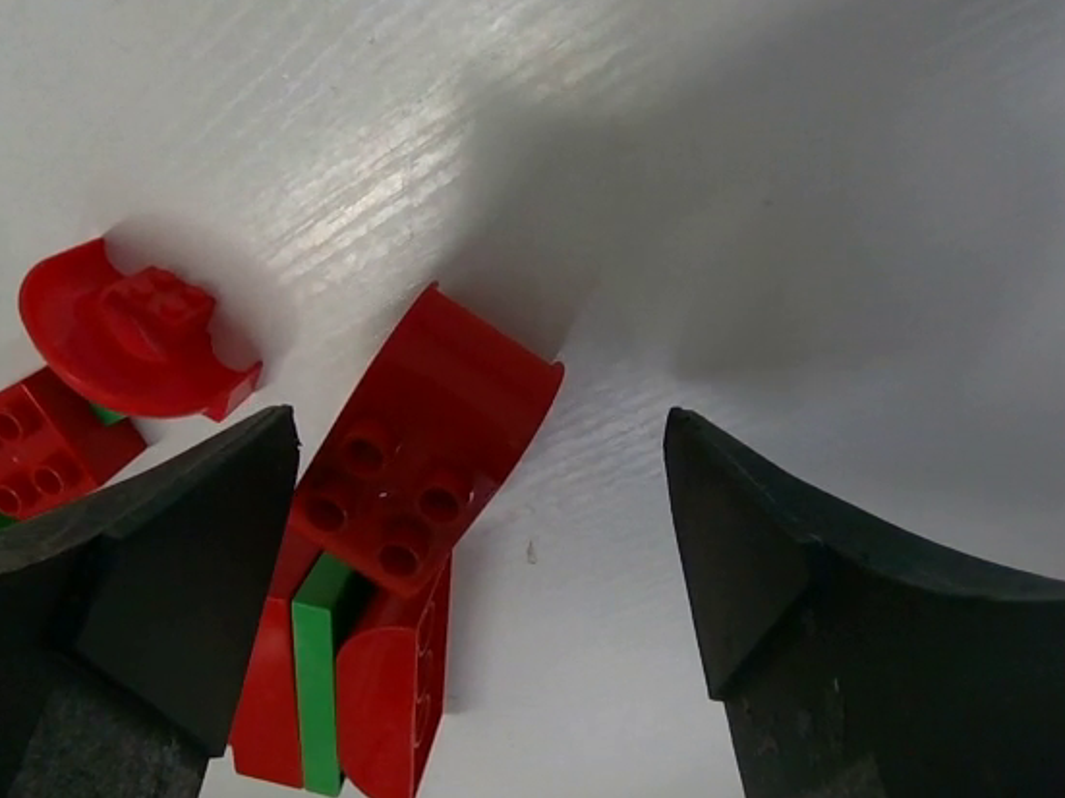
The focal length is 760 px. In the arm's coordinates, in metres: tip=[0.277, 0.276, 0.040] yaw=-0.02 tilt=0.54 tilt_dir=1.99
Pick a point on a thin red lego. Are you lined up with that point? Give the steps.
Thin red lego: pixel (128, 339)
Where the gripper would land: (478, 429)
Error right in the picture ~ -0.078 m
Error up in the picture ~ 0.011 m
Picture right, in the arm's axes = (cos(yaw), sin(yaw)) = (cos(-0.02), sin(-0.02)) = (1.000, -0.020)
Picture up, in the arm's axes = (-sin(yaw), cos(yaw)) = (0.020, 1.000)
Move = error right * picture right + error up * picture up = -0.078 * (1.000, -0.020) + 0.011 * (0.020, 1.000) = (-0.078, 0.013) m
Goal = tip + move = (0.277, 0.276) + (-0.078, 0.013) = (0.199, 0.289) m
Length of the move = sqrt((-0.078)**2 + 0.013**2) = 0.079 m
Lined up (within 0.02 m)? 0.079 >= 0.02, so no
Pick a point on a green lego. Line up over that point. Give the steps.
Green lego: pixel (329, 603)
Where the gripper would land: (478, 429)
Error right in the picture ~ -0.034 m
Error up in the picture ~ -0.046 m
Picture right, in the arm's axes = (cos(yaw), sin(yaw)) = (cos(-0.02), sin(-0.02)) = (1.000, -0.020)
Picture up, in the arm's axes = (-sin(yaw), cos(yaw)) = (0.020, 1.000)
Move = error right * picture right + error up * picture up = -0.034 * (1.000, -0.020) + (-0.046) * (0.020, 1.000) = (-0.035, -0.045) m
Goal = tip + move = (0.277, 0.276) + (-0.035, -0.045) = (0.242, 0.231) m
Length of the move = sqrt((-0.035)**2 + (-0.045)**2) = 0.057 m
Lined up before moving (within 0.02 m)? 0.057 >= 0.02, so no
